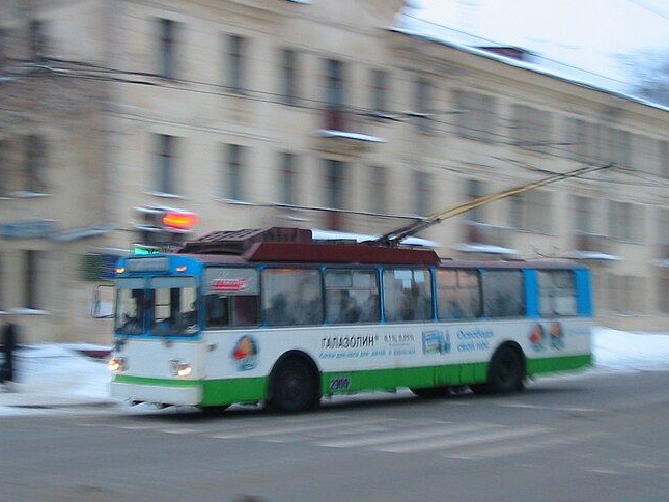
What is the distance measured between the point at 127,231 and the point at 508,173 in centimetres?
1838

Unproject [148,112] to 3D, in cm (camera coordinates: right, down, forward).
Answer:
(-500, -373, 2898)

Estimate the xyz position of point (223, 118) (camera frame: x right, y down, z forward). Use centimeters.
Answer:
(-318, -378, 3086)

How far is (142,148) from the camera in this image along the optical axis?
2887 centimetres

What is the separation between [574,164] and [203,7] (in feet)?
68.4

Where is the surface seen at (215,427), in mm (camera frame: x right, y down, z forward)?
(-1695, 2513, 15230)

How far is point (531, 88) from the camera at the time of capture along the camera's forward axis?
42.8 metres

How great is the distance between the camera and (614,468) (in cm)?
1133

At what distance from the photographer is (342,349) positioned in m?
18.0

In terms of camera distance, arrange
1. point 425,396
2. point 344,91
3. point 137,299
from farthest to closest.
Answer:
point 344,91 → point 425,396 → point 137,299

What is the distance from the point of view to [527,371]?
2149 centimetres

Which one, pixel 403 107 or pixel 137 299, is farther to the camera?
pixel 403 107

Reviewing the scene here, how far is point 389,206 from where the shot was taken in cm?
3615

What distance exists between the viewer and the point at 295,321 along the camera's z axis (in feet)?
56.9

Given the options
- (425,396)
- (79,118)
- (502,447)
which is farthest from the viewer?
(79,118)

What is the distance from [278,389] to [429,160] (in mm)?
21962

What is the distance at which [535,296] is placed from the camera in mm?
21975

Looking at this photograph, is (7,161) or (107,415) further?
(7,161)

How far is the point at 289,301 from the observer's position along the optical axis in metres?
17.3

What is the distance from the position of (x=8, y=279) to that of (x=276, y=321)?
49.0 feet

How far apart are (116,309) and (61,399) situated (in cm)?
315

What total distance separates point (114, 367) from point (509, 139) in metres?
27.6
